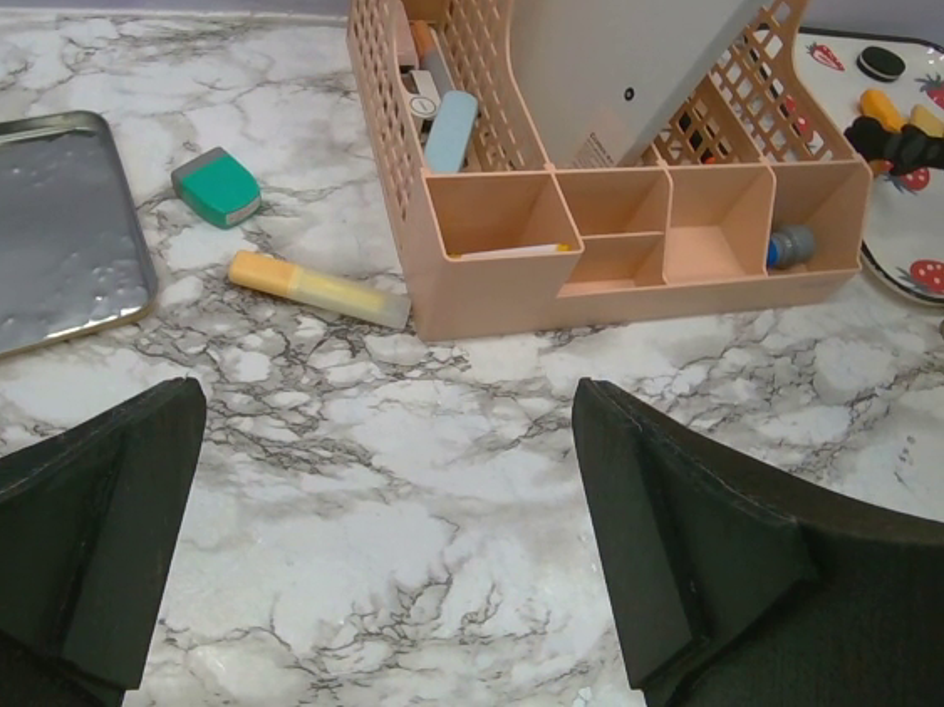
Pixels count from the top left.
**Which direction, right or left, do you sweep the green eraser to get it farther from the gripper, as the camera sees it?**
Left.

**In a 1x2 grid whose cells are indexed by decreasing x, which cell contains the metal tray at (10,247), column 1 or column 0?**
Column 1.

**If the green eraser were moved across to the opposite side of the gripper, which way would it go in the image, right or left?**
Right.

